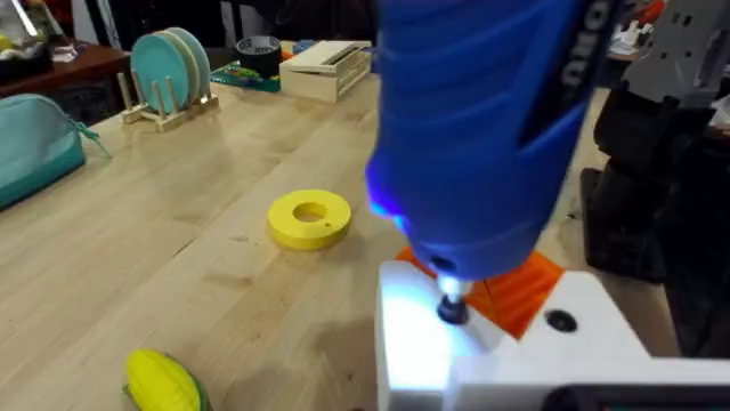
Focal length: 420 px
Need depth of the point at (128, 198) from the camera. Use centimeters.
approximately 49.1 centimeters
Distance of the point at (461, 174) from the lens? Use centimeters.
approximately 10.2 centimeters
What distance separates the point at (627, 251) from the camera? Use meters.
approximately 0.418 meters
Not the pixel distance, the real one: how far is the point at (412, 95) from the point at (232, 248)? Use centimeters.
approximately 36.3 centimeters
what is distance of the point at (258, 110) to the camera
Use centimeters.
approximately 71.1 centimeters
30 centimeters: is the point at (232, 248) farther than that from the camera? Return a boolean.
true
